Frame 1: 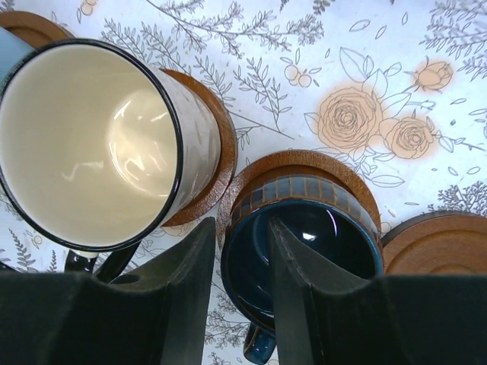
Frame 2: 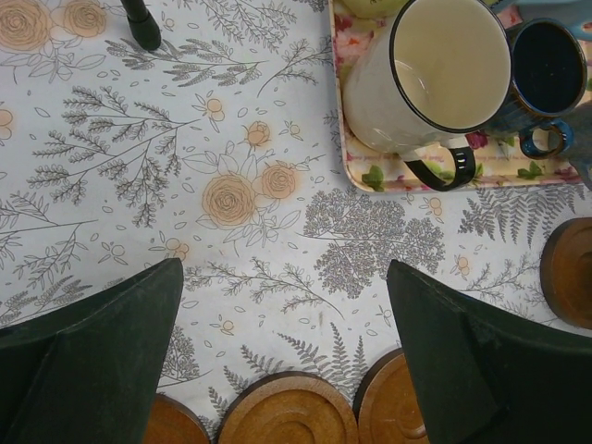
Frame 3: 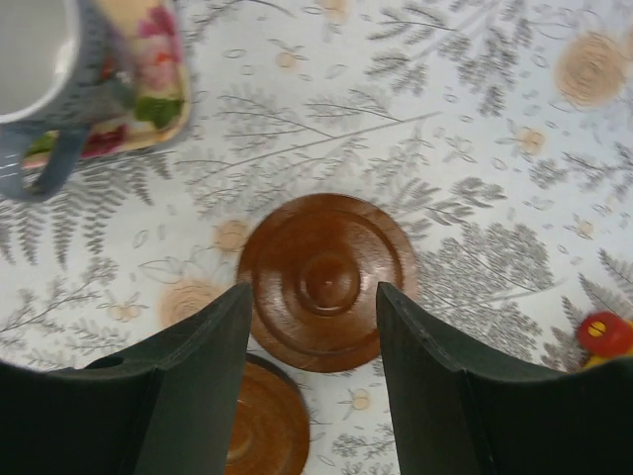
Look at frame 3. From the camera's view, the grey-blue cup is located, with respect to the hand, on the left.
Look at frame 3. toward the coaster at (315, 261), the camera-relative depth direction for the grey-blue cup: farther
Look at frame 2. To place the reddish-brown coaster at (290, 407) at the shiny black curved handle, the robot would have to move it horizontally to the right in the image.
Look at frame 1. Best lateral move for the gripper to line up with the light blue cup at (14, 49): left.
